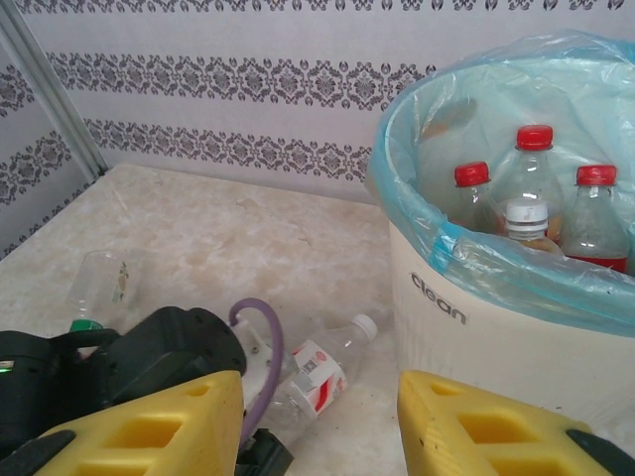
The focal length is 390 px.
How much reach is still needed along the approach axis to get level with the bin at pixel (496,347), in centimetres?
Close to 12.0 centimetres.
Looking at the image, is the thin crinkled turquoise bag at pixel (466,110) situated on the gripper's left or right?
Easy: right.
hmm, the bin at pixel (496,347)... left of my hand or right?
It's right for the bin at pixel (496,347).
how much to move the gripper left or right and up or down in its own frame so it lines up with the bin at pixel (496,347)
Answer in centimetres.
It's 11.2 centimetres right and 9.2 centimetres down in the gripper's frame.
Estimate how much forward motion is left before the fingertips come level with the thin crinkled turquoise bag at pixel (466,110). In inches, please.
Approx. 12.0 inches.
